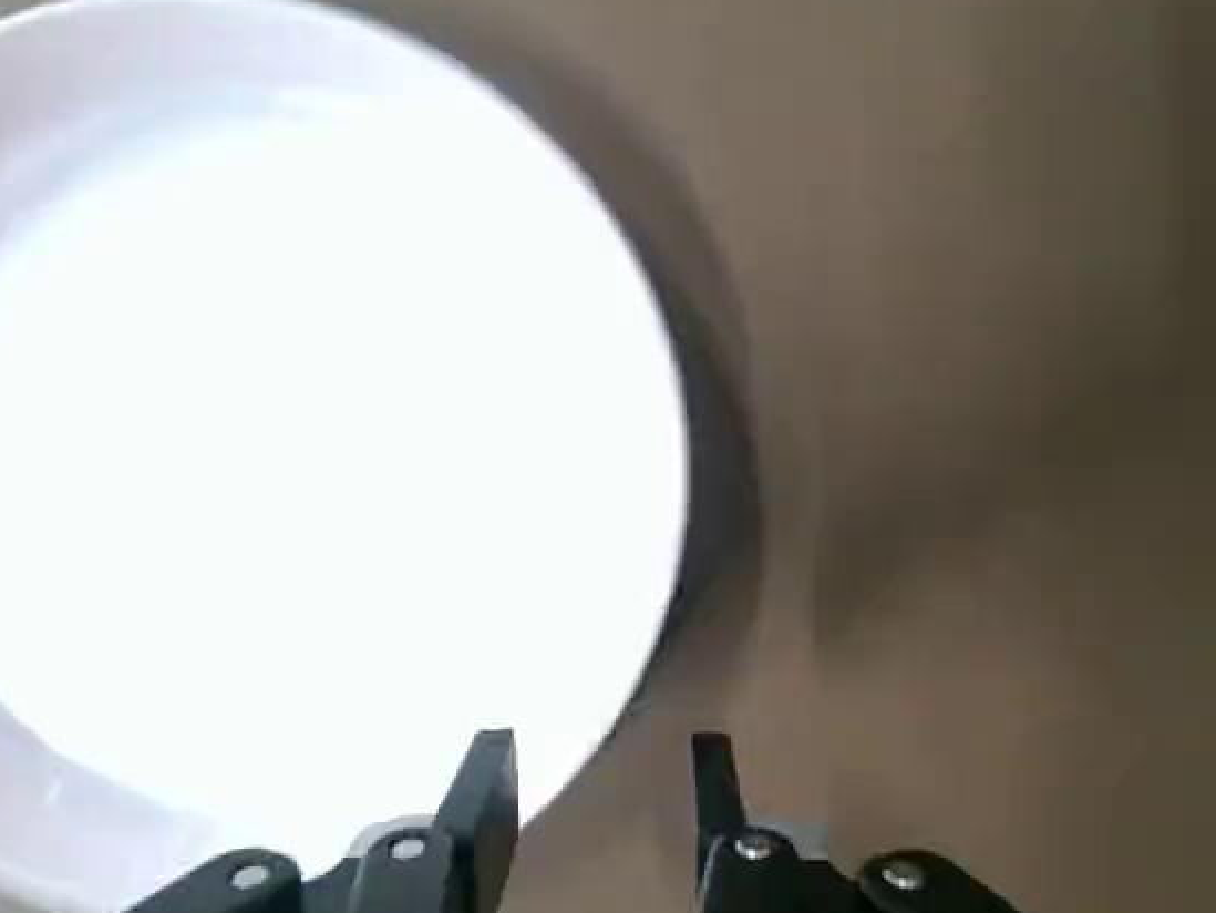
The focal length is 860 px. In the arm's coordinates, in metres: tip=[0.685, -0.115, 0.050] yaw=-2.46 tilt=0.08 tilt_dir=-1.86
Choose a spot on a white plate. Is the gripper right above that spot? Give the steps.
White plate: pixel (313, 424)
Going straight down, the gripper lands at: (606, 725)
Offset right in the image ≈ -0.062 m
Offset up in the image ≈ 0.063 m
Image right, in the arm's axes = (cos(yaw), sin(yaw)) = (cos(-2.46), sin(-2.46)) = (-0.777, -0.630)
Image up, in the arm's axes = (-sin(yaw), cos(yaw)) = (0.630, -0.777)
Move = offset right × image right + offset up × image up = -0.062 × (-0.777, -0.630) + 0.063 × (0.630, -0.777) = (0.088, -0.010) m
New position = tip + move = (0.685, -0.115) + (0.088, -0.010) = (0.773, -0.125) m
Length of the move = √(0.088² + (-0.010)²) = 0.089 m
Lined up (within 0.02 m)? 0.089 ≥ 0.02, so no
